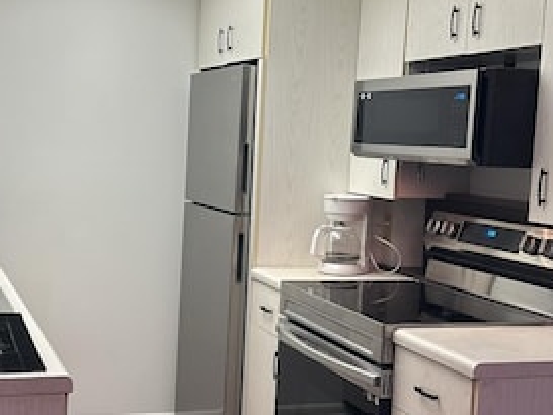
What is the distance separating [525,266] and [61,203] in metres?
2.15

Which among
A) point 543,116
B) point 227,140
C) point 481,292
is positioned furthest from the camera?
point 227,140

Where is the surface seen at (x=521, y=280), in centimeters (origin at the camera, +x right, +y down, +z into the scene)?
(75, 22, 309)

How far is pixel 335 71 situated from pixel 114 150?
1.20m

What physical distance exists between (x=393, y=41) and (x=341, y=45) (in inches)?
11.5

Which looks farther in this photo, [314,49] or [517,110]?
[314,49]

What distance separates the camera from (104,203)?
4432 mm

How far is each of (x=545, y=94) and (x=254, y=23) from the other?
4.50 feet

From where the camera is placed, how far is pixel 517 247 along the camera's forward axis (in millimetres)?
3125

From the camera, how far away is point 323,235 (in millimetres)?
3761

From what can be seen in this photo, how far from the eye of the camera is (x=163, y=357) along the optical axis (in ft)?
15.0

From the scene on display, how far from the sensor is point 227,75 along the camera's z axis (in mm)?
3879

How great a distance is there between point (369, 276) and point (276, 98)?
29.1 inches

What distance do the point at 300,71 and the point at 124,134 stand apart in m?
1.09

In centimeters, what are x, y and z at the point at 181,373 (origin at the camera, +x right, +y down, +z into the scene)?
(-43, 75, 443)

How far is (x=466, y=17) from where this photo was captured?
3078 mm

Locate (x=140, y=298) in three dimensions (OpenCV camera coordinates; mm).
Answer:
(-627, 421, 4527)

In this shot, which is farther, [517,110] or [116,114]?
[116,114]

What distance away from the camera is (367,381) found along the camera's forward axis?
2.76 m

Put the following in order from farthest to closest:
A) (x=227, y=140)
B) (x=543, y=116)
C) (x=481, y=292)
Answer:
(x=227, y=140)
(x=481, y=292)
(x=543, y=116)

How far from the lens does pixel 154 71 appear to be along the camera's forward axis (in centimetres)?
444

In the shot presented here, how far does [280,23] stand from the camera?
12.0ft
